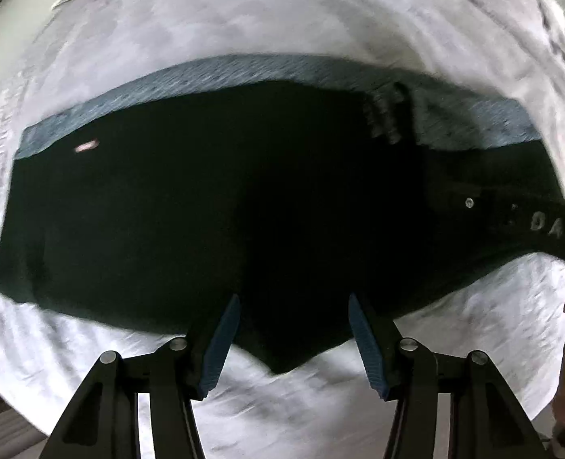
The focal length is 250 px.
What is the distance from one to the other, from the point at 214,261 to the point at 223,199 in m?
0.03

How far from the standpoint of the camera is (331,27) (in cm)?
14.8

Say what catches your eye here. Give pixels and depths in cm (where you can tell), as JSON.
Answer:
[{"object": "dark pants", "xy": [195, 214], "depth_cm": 13.1}, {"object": "white sheet", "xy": [250, 16]}]

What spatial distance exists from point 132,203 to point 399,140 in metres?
0.17

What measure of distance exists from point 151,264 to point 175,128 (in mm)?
83

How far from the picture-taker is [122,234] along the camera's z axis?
129 millimetres

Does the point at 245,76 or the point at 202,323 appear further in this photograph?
the point at 245,76

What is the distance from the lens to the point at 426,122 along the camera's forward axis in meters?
0.14

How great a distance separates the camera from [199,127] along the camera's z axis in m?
0.14

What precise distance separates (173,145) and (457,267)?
197 millimetres

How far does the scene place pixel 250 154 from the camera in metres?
0.13

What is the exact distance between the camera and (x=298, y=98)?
13.7 centimetres

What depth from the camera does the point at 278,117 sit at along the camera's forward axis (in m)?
0.14

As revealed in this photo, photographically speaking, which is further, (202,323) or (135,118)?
(135,118)

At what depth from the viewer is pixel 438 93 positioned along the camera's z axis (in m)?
0.14

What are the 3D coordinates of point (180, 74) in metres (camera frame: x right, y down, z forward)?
(-0.074, -0.110, 0.142)

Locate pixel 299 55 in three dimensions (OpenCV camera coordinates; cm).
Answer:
(1.0, -12.1, 14.3)
